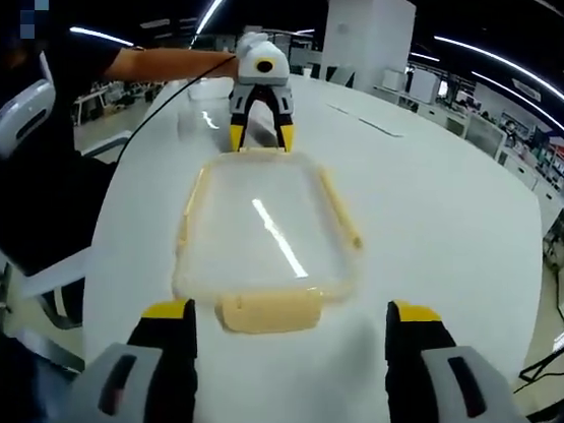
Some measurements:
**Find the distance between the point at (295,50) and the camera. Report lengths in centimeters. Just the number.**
511.3

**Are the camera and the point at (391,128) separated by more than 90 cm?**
no

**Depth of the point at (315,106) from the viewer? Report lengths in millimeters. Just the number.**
610

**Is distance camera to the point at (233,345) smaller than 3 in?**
no

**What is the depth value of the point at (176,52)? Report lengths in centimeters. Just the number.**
29.8

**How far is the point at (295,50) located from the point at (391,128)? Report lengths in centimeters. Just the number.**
650.4

